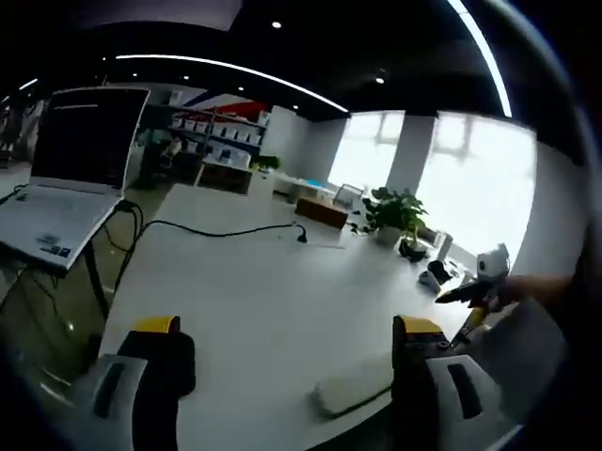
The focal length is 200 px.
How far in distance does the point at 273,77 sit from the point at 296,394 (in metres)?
4.54

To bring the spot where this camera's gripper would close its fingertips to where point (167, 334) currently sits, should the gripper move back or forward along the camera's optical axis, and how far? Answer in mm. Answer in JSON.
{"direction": "back", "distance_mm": 54}

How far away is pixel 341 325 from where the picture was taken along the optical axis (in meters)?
0.37

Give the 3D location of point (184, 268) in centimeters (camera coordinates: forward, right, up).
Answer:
(38.1, -23.7, -8.8)

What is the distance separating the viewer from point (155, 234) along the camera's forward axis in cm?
45.3

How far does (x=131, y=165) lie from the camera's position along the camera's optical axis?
8.468ft

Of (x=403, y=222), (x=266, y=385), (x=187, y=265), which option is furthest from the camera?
(x=403, y=222)

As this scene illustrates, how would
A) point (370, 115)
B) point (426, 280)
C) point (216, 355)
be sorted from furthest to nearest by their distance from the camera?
1. point (370, 115)
2. point (426, 280)
3. point (216, 355)

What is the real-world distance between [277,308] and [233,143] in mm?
5303

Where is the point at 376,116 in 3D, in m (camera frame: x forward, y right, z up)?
(3.384, 1.699, 2.301)

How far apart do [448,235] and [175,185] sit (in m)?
1.77

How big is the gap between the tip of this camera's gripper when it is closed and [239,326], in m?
0.22

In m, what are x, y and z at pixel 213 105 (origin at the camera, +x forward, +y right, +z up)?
(4.437, -2.212, 3.372)

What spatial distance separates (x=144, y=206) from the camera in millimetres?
2295

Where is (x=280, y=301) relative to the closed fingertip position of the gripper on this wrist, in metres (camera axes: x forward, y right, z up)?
(0.271, -0.025, -0.102)

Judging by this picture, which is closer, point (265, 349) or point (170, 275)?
point (265, 349)

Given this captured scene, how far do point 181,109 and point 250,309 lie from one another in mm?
5913

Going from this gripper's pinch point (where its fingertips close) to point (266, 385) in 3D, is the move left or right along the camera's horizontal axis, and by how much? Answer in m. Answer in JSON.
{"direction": "left", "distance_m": 0.034}

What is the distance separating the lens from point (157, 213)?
56.9cm

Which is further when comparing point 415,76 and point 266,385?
point 415,76

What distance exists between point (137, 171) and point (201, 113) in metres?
2.51

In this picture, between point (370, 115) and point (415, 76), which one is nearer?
point (415, 76)

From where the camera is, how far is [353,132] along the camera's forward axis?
3.97 meters

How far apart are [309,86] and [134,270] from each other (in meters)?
4.61

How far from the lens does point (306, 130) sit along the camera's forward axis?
535.8 cm

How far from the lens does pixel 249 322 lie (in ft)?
1.02

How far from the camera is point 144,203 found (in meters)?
2.37
